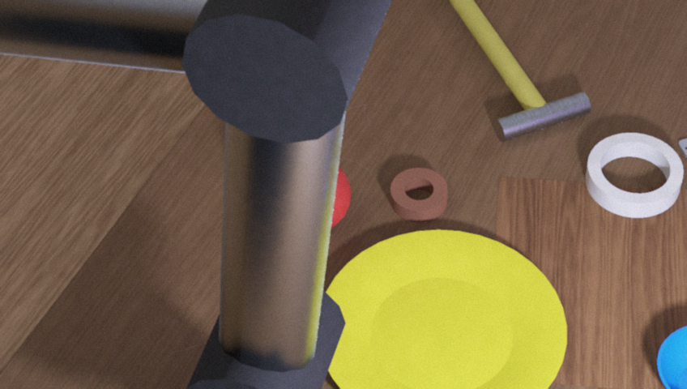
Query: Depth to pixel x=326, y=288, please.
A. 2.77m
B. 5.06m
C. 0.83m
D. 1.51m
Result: D. 1.51m
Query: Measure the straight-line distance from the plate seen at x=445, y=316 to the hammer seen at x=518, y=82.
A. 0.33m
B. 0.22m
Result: A. 0.33m
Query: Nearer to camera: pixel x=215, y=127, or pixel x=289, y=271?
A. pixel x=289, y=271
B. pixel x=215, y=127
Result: A. pixel x=289, y=271
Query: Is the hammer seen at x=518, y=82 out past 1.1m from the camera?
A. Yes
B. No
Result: A. Yes
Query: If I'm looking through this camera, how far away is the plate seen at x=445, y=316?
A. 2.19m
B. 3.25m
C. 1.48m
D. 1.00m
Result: C. 1.48m
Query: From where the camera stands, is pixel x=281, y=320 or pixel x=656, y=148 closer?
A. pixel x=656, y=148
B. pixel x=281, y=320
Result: B. pixel x=281, y=320
